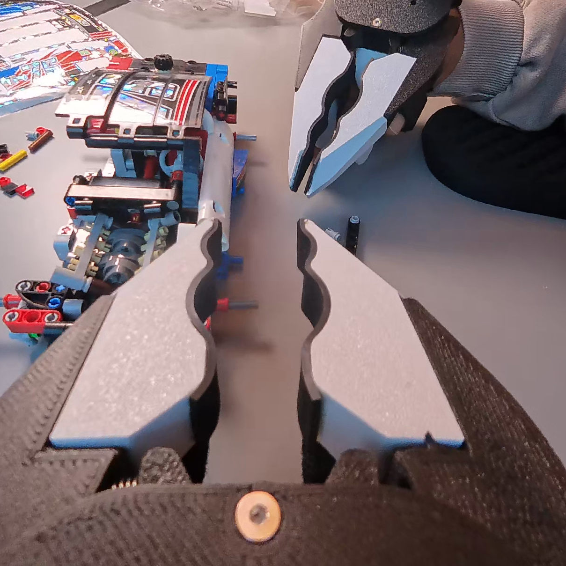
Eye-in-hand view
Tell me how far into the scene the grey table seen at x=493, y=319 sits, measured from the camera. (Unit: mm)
222 millimetres
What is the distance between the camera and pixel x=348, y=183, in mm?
284 millimetres
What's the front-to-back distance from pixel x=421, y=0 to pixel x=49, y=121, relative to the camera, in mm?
68 millimetres
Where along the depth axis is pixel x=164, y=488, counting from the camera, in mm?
54 millimetres
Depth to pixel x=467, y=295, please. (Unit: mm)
231 millimetres
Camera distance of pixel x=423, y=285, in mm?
231 millimetres
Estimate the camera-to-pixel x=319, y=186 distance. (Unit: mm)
238 millimetres
